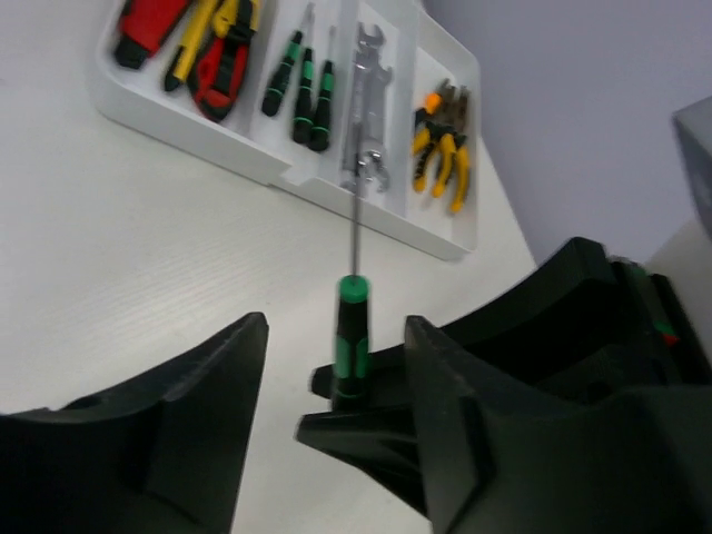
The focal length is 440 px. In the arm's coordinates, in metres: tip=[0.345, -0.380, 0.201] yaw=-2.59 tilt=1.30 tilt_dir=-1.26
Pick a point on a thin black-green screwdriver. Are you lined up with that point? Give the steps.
Thin black-green screwdriver: at (349, 392)
Where the gripper would land, going straight down: (335, 323)
Gap right in the image ≈ 0.017 m
Gap up in the image ≈ -0.022 m
Image right, in the arm's axes = (cos(yaw), sin(yaw)) = (cos(-2.59), sin(-2.59)) = (-0.852, -0.524)
Image up, in the arm's axes = (-sin(yaw), cos(yaw)) = (0.524, -0.852)
Move = gap right · image right + gap up · image up = 0.017 · (-0.852, -0.524) + (-0.022) · (0.524, -0.852) = (-0.026, 0.010) m
Goal = tip + move = (0.345, -0.380) + (-0.026, 0.010) = (0.319, -0.370) m
Distance to move = √((-0.026)² + 0.010²) = 0.028 m
Lined up (within 0.02 m)? 0.028 ≥ 0.02, so no
